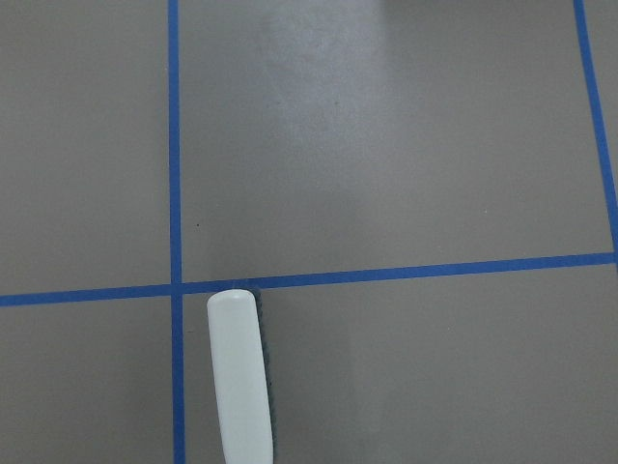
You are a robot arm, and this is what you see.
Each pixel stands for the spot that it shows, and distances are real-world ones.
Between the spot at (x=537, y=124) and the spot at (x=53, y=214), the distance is 18.0 inches.
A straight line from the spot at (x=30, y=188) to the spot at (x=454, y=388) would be 16.7 inches long.
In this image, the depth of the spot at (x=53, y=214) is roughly 16.2 inches.
